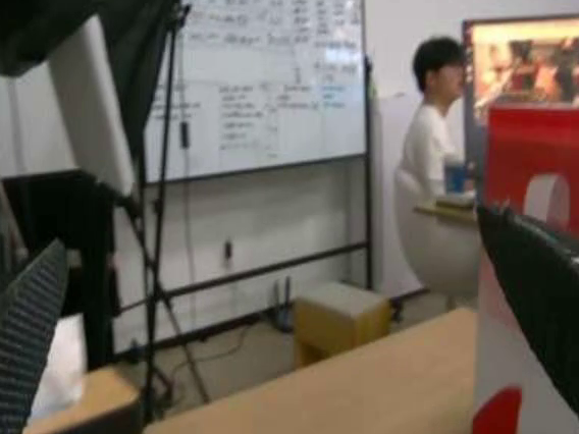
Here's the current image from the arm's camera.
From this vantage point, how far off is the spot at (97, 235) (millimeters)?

2229 millimeters.

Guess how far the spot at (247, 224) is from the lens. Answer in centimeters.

312.1 centimeters.

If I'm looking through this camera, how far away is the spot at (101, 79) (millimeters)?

1039 millimeters.

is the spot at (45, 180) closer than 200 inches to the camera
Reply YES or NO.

YES.

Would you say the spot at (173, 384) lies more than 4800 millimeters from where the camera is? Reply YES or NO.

NO.

